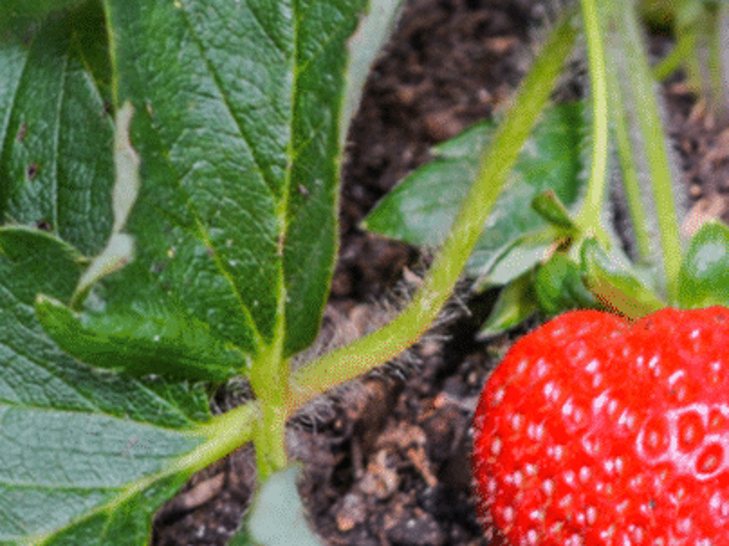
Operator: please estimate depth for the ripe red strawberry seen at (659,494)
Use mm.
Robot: 193
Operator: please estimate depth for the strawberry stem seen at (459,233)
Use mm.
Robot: 205
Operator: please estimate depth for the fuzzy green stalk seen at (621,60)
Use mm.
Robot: 228
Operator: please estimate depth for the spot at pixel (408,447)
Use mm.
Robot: 225
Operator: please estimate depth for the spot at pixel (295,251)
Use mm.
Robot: 196
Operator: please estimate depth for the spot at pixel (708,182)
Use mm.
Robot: 242
